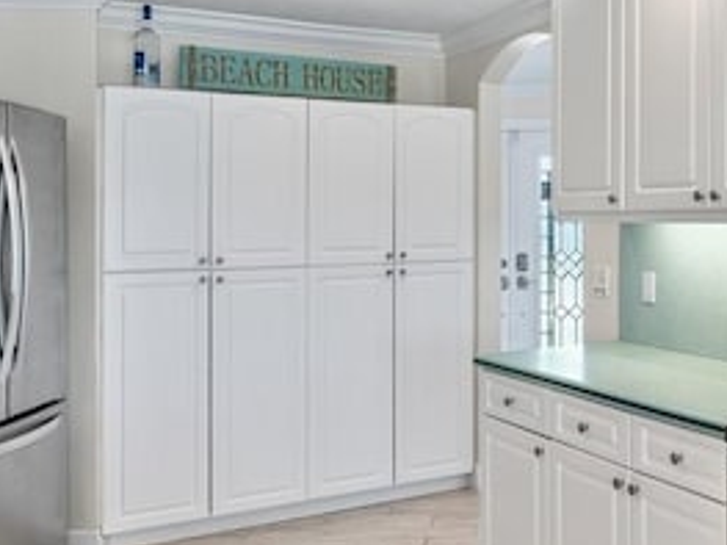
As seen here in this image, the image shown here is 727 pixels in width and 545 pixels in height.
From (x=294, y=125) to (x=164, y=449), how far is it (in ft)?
4.95

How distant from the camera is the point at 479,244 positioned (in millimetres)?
4893

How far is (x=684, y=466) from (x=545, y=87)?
4.35 metres

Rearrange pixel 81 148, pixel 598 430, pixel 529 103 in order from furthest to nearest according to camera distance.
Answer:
pixel 529 103, pixel 81 148, pixel 598 430

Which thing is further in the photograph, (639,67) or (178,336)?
(178,336)

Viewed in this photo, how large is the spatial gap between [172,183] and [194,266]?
1.21 feet

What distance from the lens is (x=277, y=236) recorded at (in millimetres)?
4462

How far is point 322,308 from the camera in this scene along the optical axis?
4558mm

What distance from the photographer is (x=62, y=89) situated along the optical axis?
4.23 m

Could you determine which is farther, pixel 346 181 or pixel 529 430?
pixel 346 181

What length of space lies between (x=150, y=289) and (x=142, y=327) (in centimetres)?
16

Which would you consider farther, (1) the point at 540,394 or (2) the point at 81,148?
(2) the point at 81,148

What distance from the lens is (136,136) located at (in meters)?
4.22

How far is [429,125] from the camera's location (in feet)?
15.3

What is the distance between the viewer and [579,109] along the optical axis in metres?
3.16

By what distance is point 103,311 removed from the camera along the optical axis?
4.24 metres

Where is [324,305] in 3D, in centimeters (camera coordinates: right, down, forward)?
(-16, 15, 456)

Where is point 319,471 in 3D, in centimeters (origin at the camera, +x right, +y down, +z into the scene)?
(-18, 92, 460)

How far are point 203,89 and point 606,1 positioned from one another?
2217 millimetres

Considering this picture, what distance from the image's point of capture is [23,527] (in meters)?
3.76

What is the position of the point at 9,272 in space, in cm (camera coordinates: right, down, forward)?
(-118, -1, 362)

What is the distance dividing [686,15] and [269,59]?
2.54 m

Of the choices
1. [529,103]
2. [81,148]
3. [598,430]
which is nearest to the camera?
[598,430]
